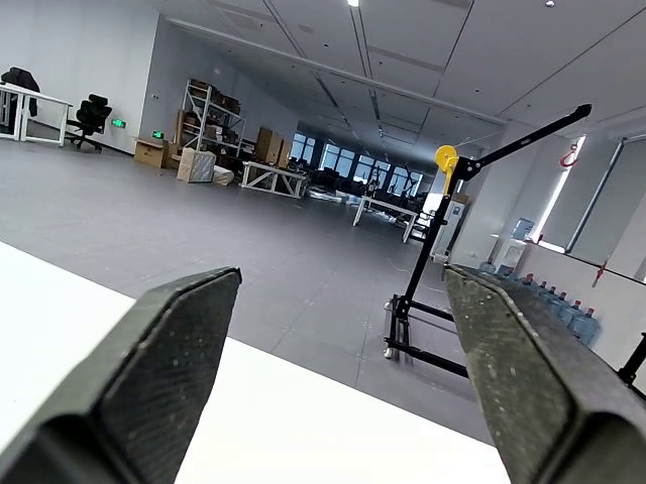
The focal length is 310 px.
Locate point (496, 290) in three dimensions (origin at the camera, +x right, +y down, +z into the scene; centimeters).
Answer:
(3.8, 0.8, 7.2)

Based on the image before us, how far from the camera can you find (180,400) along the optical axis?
69 millimetres

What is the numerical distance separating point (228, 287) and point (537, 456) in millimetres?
84

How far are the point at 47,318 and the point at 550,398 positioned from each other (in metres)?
0.541

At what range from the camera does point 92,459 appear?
1.92 inches

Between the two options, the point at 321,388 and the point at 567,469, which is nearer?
the point at 567,469

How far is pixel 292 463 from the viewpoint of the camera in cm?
31.5

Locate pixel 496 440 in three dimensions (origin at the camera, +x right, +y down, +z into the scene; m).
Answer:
(0.037, 0.042, 0.070)

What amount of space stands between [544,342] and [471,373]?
30 mm

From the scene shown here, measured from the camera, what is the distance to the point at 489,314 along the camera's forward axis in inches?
2.93

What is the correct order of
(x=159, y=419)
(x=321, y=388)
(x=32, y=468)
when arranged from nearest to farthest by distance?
1. (x=32, y=468)
2. (x=159, y=419)
3. (x=321, y=388)

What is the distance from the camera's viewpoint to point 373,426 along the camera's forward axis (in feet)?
1.303

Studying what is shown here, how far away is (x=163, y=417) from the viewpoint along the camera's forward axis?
2.47 inches

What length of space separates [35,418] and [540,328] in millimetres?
86

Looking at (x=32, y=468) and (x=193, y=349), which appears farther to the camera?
(x=193, y=349)

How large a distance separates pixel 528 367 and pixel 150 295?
81 mm

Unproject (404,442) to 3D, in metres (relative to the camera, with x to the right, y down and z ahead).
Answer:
(0.088, 0.233, 0.387)

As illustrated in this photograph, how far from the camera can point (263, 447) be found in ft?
1.057

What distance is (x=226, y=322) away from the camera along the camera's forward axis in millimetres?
93

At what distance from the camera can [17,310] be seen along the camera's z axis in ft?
1.297

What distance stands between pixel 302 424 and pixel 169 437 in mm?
341

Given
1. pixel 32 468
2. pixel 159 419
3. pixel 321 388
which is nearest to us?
pixel 32 468

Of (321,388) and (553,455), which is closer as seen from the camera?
(553,455)
